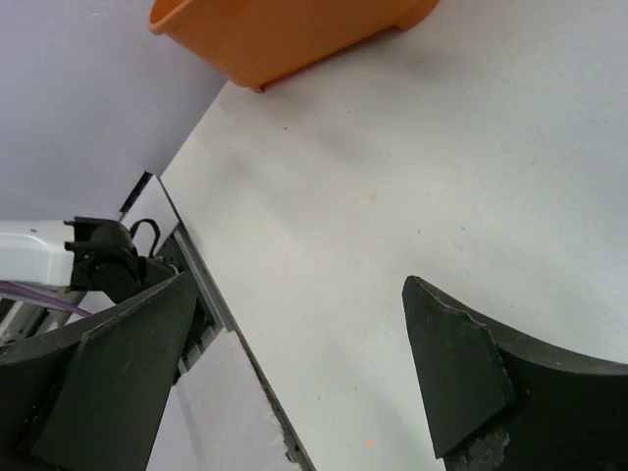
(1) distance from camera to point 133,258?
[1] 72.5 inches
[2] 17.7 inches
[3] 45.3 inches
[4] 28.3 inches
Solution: 2
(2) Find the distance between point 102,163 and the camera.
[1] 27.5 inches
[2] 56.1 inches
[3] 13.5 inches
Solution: 1
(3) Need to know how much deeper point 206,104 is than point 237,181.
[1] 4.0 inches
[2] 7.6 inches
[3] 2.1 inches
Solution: 2
